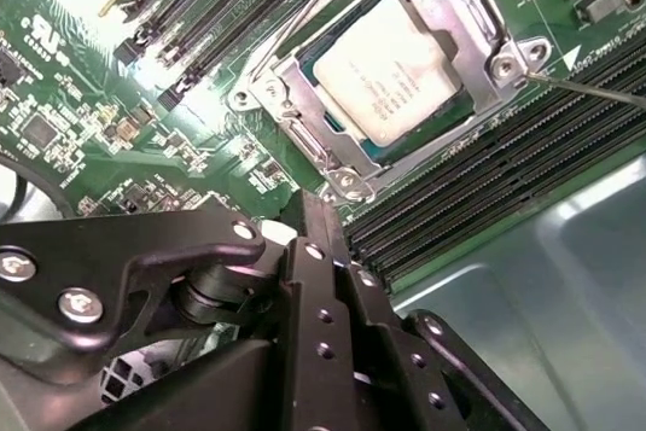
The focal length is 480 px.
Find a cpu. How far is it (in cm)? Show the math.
Location: (401, 67)
Edges: (349, 27), (427, 118)
Size in pixels = sqrt((427 - 349)^2 + (118 - 27)^2) = 120 px
Physical size: about 4.4 cm
Distance = focal length * physical size / size in pixels = 480 * 4.4 / 120 = 17.6 cm
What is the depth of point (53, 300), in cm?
7.2
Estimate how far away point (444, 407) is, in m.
0.086
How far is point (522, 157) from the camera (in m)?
0.192
